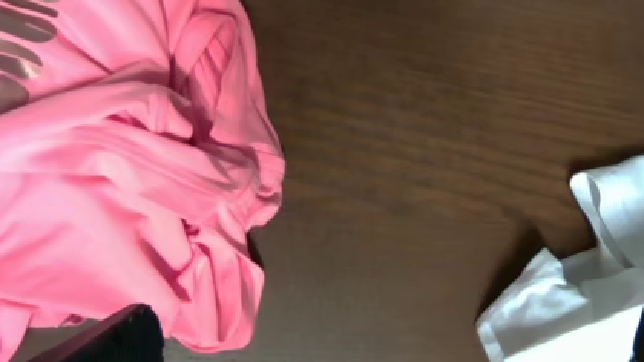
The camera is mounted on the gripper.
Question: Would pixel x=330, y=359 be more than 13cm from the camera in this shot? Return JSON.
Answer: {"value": true}

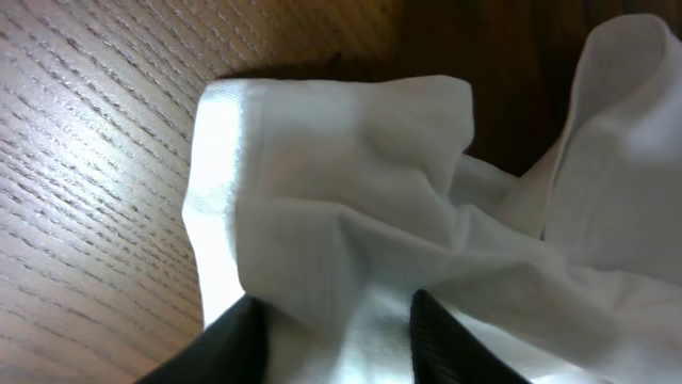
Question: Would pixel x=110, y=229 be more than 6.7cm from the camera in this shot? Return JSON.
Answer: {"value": true}

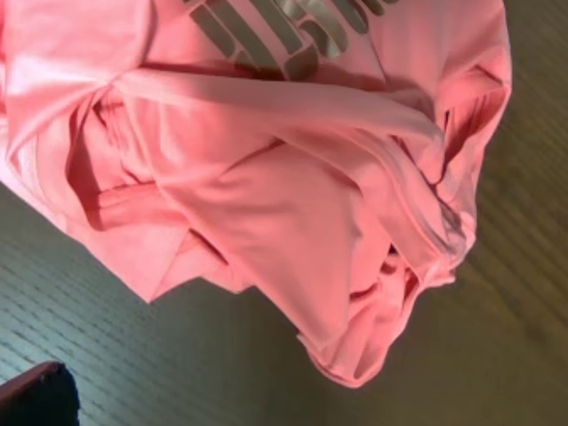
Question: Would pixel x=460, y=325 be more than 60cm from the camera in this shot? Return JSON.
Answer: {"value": false}

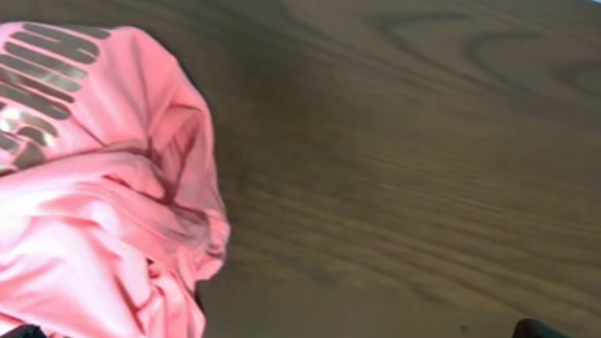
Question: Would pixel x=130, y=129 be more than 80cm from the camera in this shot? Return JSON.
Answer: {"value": false}

